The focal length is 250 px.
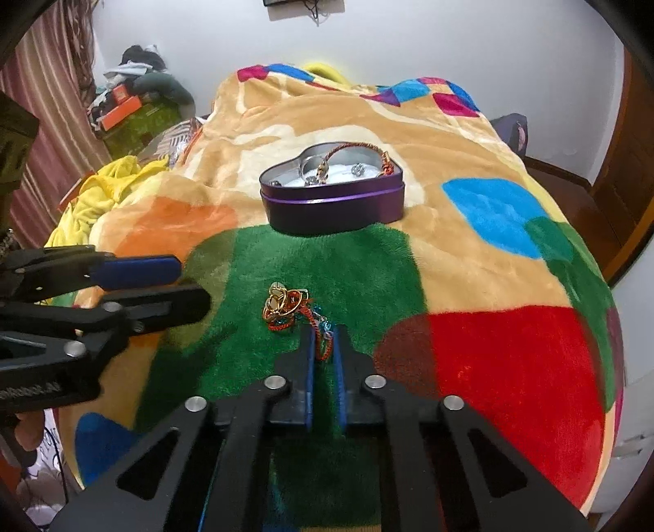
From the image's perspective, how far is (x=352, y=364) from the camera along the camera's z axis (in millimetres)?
91

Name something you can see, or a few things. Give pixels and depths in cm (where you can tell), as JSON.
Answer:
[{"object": "red-and-teal bracelet", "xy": [317, 323]}, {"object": "tin", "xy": [333, 197], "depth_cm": 14.9}, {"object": "blanket", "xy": [482, 254], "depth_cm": 13.1}]

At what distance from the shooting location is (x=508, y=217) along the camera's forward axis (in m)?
0.153

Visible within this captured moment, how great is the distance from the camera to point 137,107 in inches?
39.61

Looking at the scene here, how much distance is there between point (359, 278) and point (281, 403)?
0.276 ft

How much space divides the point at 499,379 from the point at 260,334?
122 mm

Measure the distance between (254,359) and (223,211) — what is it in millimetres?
140

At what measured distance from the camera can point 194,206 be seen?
212mm

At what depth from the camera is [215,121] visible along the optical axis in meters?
0.528

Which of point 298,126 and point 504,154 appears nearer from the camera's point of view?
point 298,126

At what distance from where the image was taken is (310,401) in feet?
0.241

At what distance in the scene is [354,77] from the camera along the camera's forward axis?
1.107 m

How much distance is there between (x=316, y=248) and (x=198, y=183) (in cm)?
15.4

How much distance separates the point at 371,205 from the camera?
154mm

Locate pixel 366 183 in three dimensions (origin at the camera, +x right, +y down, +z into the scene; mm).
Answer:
(29, -53, 146)

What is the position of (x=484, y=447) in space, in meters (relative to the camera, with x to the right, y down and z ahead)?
(0.046, 0.049, 0.045)

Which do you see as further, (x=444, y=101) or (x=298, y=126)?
(x=444, y=101)

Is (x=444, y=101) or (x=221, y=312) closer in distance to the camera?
(x=221, y=312)
